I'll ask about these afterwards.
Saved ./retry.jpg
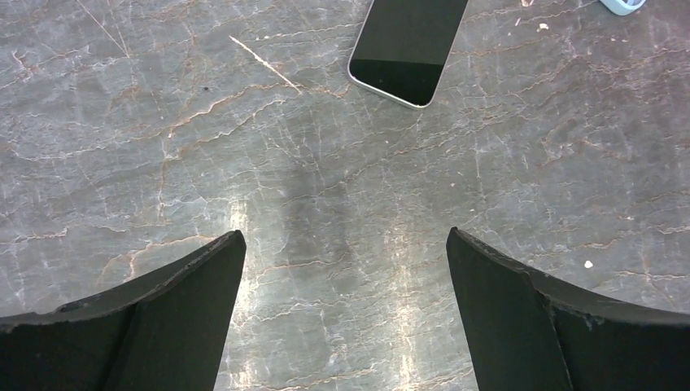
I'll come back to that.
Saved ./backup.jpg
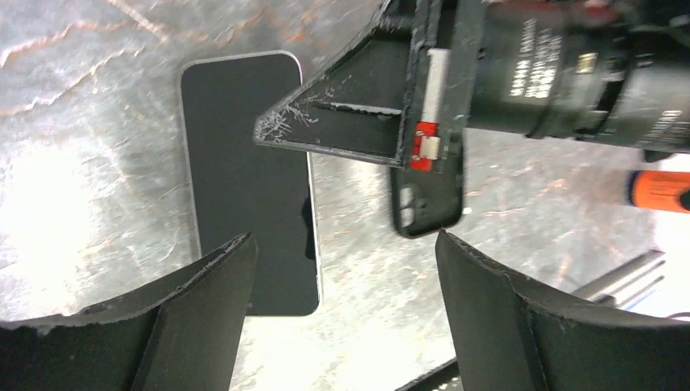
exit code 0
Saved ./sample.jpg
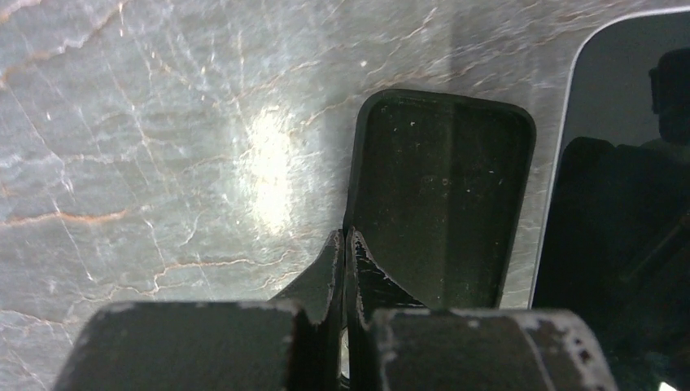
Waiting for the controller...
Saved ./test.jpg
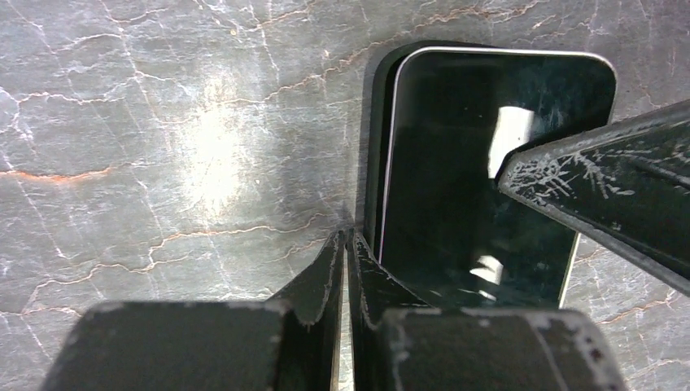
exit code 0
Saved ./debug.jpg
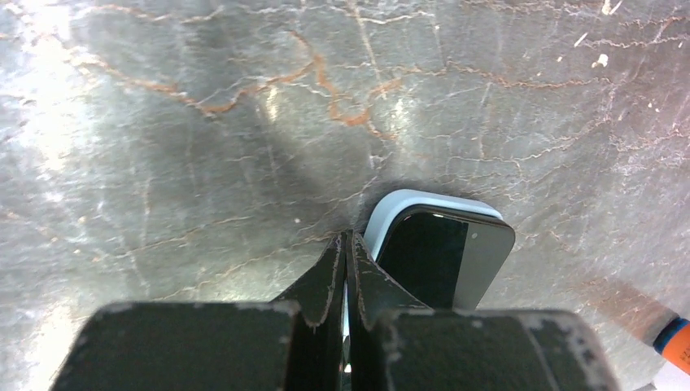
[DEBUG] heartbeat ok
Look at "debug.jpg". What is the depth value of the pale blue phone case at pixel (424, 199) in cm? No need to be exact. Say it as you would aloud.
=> fifteen centimetres
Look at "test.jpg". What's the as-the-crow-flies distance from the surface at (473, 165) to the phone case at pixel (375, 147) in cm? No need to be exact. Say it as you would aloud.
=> four centimetres
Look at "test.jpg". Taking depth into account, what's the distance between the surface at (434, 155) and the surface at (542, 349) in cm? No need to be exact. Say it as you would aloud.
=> eleven centimetres
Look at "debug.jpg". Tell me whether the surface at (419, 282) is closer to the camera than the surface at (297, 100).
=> no
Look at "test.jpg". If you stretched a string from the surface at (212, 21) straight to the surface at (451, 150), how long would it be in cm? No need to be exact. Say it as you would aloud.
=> ten centimetres
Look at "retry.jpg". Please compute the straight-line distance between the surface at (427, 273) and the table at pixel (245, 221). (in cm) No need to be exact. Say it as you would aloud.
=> fifteen centimetres
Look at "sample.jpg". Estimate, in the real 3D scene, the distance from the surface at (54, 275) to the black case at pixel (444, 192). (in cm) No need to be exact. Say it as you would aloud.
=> twenty centimetres
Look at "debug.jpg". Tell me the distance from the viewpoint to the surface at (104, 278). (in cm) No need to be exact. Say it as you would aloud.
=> twelve centimetres
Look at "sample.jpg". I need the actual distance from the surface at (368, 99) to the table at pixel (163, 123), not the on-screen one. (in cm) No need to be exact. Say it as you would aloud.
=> nine centimetres
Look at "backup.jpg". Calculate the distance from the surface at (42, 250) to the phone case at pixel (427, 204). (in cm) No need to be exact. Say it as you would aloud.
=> twenty-six centimetres
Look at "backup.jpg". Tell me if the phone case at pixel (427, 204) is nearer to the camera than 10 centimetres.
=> no
